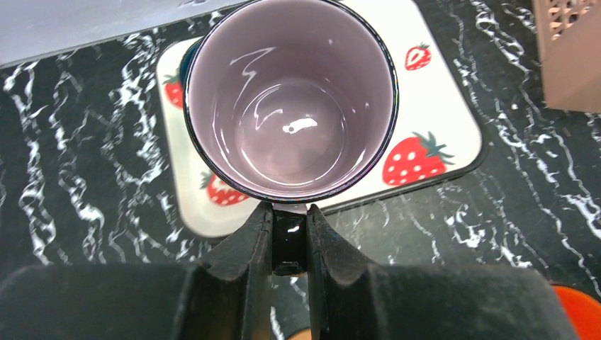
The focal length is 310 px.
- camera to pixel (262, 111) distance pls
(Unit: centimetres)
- Around 16.5 cm
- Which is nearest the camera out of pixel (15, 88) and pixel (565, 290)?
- Pixel (565, 290)
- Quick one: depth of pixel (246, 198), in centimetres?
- Around 33.9 cm
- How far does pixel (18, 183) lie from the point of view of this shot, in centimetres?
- Around 35.6 cm
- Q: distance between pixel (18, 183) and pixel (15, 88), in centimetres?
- Around 13.4 cm
